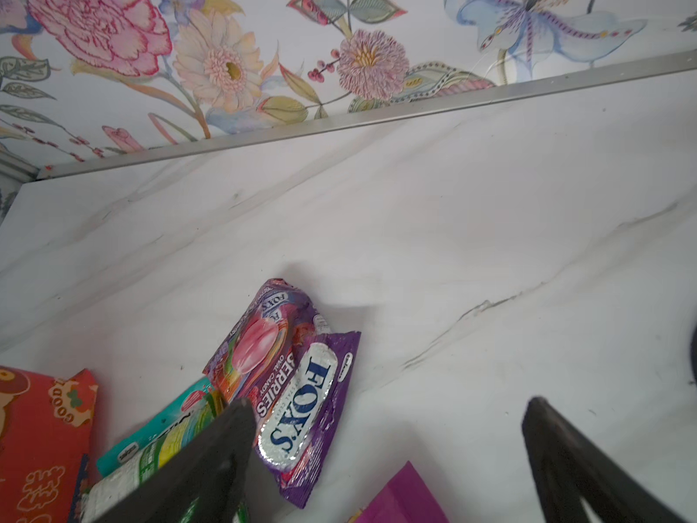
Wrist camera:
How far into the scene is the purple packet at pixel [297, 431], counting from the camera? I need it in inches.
9.2 in.

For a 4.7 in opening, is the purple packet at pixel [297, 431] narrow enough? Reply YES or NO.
YES.

